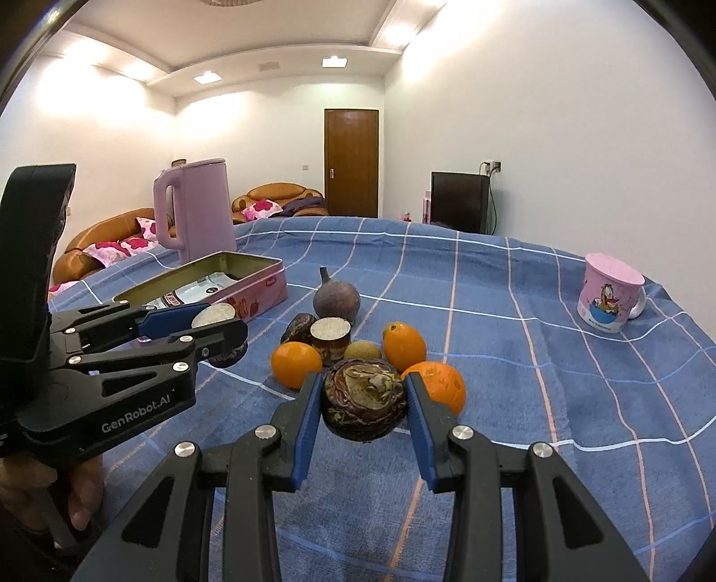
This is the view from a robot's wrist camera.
From where the picture was taken, the surface at <203, 155> is about 340.4 cm away.
Seen from the camera, the surface at <577, 280> lies at a depth of 34.0 cm.
Between the surface at <503, 200> and the surface at <246, 242>, the one that comes first in depth is the surface at <246, 242>.
The distance between the lens and the surface at <517, 373> is 20.4 cm.
